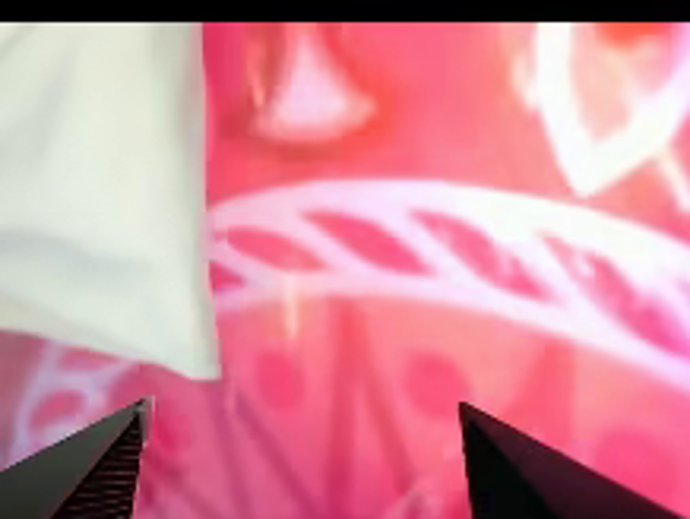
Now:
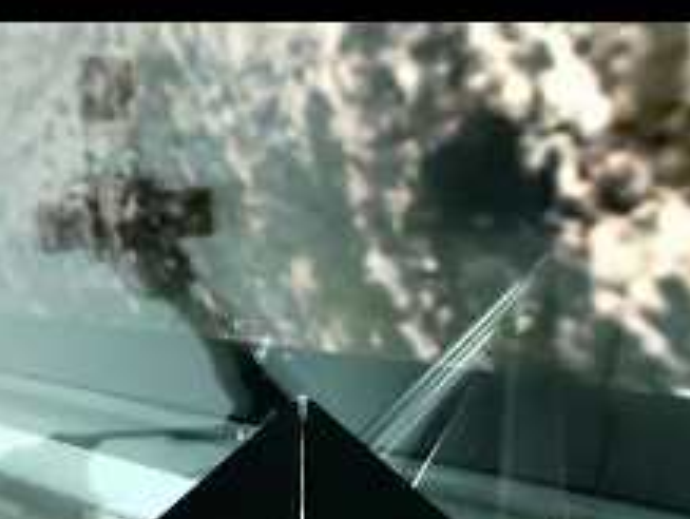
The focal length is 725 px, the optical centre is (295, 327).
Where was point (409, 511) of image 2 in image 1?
on the gripper
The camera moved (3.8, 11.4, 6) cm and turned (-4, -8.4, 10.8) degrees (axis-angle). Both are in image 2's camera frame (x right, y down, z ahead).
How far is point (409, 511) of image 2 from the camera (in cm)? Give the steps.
Same point in image 1: it moves with the camera, so can't triangulate
Estimated depth ≈ 13.3 cm
